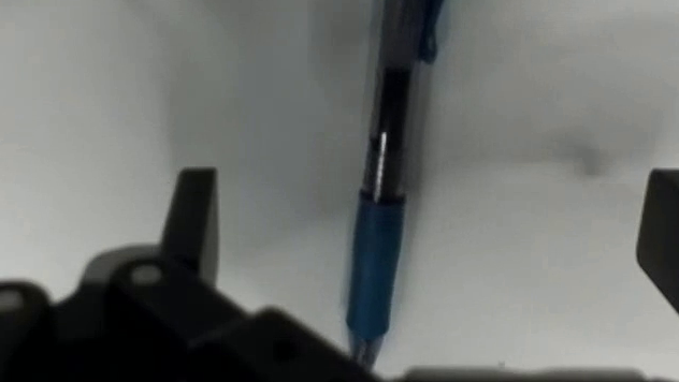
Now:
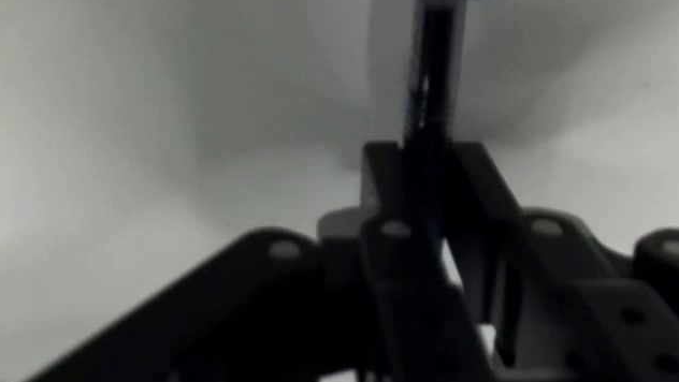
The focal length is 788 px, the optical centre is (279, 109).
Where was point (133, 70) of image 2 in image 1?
hidden
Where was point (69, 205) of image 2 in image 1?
hidden
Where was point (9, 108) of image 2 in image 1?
[83, 235]
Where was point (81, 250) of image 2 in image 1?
hidden
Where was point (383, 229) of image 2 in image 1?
on the gripper
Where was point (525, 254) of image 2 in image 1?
on the gripper
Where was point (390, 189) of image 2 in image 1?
on the gripper
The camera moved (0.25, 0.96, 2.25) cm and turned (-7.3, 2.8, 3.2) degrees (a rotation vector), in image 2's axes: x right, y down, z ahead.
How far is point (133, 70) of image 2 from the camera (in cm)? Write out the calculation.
In image 1: hidden, so can't triangulate
Depth ≈ 16.8 cm
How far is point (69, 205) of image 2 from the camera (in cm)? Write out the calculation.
In image 1: hidden, so can't triangulate
Depth ≈ 18.5 cm
